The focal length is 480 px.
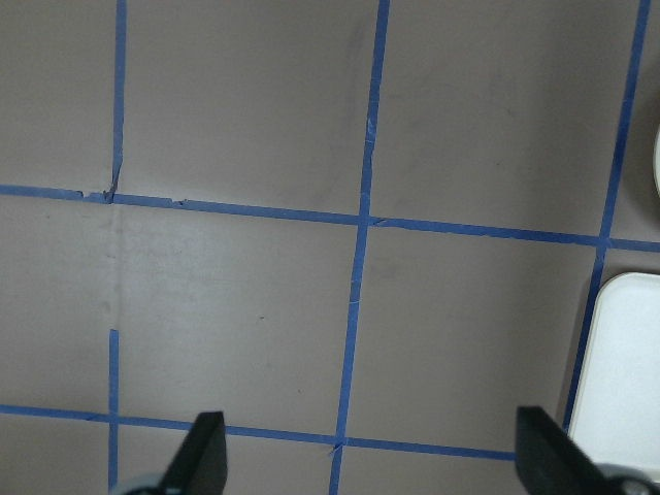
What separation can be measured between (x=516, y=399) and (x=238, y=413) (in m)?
0.29

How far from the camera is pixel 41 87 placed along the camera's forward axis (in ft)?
1.51

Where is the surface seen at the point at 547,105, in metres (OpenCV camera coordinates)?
(0.203, -0.134, 0.453)

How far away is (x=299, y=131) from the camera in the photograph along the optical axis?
0.46 m

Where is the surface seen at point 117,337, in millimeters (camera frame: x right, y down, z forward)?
(-226, 95, 503)

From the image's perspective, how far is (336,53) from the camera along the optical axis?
449 mm

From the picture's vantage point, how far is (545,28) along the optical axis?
441mm

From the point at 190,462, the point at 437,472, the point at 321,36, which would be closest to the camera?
the point at 190,462

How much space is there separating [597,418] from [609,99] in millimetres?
325

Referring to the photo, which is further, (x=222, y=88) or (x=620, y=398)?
(x=620, y=398)

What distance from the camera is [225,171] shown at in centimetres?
47.1

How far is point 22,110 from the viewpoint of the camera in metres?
0.46

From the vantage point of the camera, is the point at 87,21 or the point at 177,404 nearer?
the point at 87,21

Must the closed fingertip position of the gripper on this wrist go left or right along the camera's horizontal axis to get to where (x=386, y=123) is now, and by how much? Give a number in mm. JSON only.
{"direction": "right", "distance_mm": 40}

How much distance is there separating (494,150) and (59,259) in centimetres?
44.9

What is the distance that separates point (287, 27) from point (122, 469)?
1.634 feet

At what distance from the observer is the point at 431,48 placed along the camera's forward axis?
1.465 ft

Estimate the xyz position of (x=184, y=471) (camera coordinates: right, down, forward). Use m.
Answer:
(-0.035, 0.053, 0.113)

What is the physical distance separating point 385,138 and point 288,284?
6.84 inches

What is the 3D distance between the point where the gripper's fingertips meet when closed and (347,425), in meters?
0.38

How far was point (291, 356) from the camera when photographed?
1.651ft

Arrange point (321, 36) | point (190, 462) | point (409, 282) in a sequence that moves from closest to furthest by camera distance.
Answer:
point (190, 462) < point (321, 36) < point (409, 282)

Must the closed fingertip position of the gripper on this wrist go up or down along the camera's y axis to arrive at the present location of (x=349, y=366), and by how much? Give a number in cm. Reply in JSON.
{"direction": "down", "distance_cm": 6.7}

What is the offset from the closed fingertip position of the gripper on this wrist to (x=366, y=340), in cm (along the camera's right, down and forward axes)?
(2.4, 3.9, 33.8)

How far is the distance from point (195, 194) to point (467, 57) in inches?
11.47

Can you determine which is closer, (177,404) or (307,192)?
(307,192)

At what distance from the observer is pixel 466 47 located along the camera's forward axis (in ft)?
1.46
